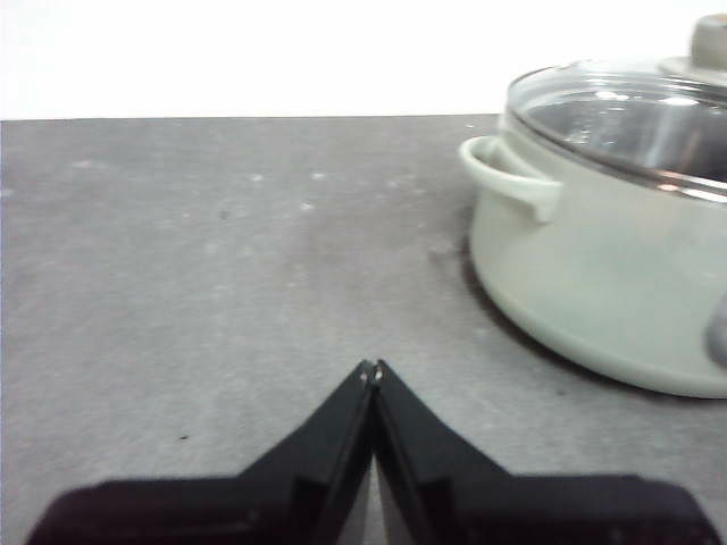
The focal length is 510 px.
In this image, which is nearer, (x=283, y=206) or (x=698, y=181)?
(x=698, y=181)

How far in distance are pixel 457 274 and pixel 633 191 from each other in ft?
0.59

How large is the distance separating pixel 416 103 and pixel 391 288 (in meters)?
0.44

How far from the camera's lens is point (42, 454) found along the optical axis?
0.27 metres

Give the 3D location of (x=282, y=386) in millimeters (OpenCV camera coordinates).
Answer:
(-55, 69, 314)

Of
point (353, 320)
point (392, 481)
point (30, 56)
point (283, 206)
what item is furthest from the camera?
point (30, 56)

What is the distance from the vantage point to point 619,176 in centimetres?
25.6

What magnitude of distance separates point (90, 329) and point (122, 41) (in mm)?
452

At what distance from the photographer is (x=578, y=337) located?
0.30 m

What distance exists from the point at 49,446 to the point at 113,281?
149 mm

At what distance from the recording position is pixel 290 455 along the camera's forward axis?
0.08 metres

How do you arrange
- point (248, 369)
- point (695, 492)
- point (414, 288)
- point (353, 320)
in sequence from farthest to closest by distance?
point (414, 288), point (353, 320), point (248, 369), point (695, 492)

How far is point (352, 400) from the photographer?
0.10 m

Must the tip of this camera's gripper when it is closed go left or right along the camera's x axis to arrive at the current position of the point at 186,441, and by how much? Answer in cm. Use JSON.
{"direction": "left", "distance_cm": 10.0}

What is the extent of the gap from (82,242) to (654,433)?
17.39 inches

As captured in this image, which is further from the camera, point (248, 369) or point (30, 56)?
point (30, 56)

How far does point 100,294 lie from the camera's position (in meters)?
0.38

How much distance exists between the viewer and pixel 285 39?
670 mm

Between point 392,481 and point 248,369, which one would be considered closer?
point 392,481

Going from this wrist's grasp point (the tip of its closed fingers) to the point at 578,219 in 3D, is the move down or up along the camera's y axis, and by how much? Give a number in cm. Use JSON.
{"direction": "up", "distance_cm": 5.6}

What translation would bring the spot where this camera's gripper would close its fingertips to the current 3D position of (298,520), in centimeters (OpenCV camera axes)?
(-0.8, 0.0, -7.6)

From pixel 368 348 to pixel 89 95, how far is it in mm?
556

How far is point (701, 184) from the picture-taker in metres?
0.24

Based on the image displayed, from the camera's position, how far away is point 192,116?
2.298 ft

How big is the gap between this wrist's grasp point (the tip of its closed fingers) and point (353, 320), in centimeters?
23.4

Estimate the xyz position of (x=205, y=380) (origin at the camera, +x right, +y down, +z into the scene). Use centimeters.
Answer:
(-10.2, 6.6, 31.5)

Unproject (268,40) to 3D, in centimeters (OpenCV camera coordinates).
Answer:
(-13.3, -30.0, 66.8)
